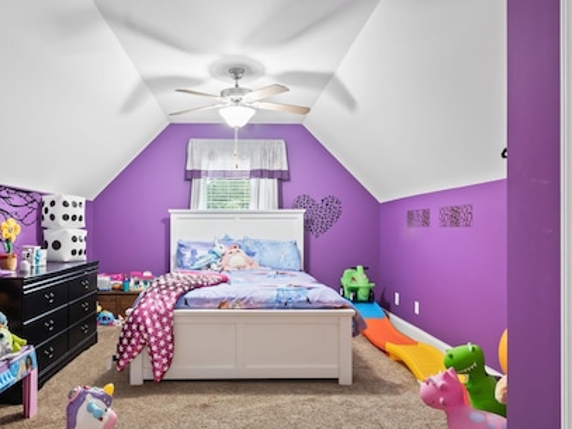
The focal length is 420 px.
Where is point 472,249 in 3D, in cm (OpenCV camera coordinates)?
(144, 28, 345)

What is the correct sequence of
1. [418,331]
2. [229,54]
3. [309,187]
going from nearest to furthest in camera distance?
1. [229,54]
2. [418,331]
3. [309,187]

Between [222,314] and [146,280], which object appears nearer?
[222,314]

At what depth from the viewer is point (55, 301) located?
3096 mm

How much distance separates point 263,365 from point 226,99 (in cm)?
225

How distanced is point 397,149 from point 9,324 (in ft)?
11.6

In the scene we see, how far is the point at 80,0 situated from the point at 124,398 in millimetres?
2569

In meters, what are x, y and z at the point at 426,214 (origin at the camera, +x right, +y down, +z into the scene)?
(1.35, 0.01, 4.31)

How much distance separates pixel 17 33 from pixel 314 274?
166 inches

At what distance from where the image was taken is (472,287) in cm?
341

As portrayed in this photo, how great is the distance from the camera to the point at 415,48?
298 centimetres

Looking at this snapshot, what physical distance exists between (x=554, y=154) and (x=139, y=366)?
8.88 feet

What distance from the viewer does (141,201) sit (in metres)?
5.42

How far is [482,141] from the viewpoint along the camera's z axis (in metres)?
3.00

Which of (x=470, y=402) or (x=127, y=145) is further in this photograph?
(x=127, y=145)

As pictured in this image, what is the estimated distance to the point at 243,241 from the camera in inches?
203

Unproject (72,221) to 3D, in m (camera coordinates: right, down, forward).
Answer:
(-2.12, 0.07, 3.98)

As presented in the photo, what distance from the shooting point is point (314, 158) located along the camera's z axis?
573cm

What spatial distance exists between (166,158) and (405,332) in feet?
11.8

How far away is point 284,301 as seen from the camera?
3092 millimetres

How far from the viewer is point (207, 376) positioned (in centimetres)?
300

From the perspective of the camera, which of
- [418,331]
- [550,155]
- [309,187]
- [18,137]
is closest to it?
[550,155]

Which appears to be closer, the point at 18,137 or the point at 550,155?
the point at 550,155
